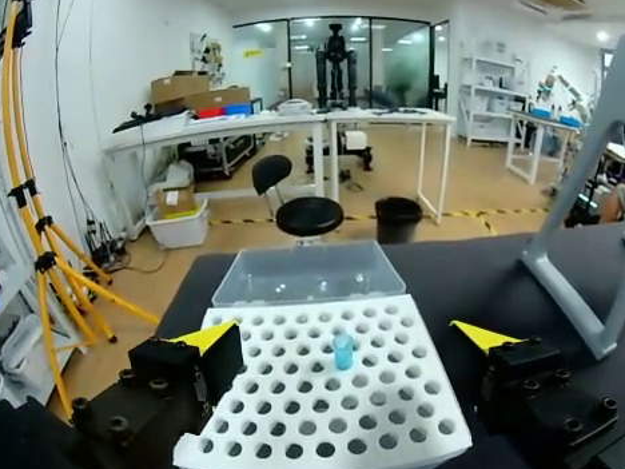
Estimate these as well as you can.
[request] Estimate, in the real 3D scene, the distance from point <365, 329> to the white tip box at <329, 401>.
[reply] 0.05 m.
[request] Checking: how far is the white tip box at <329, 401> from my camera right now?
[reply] 0.11 m.
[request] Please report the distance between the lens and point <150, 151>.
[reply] 2.37 m.
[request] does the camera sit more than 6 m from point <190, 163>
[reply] No.
